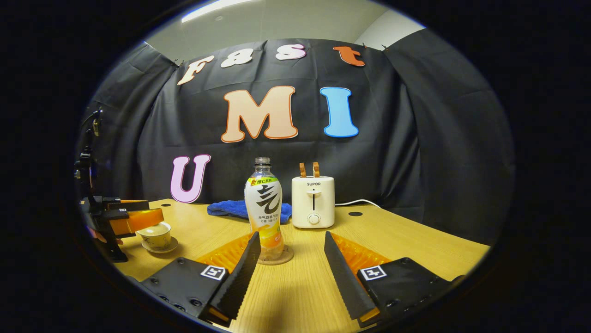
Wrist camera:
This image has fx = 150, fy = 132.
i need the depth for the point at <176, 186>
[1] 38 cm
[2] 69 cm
2
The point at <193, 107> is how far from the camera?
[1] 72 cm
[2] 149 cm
1
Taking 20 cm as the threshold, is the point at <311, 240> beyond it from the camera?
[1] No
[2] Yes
2
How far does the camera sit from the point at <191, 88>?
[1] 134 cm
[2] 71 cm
2
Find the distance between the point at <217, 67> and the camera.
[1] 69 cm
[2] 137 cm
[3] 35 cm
1
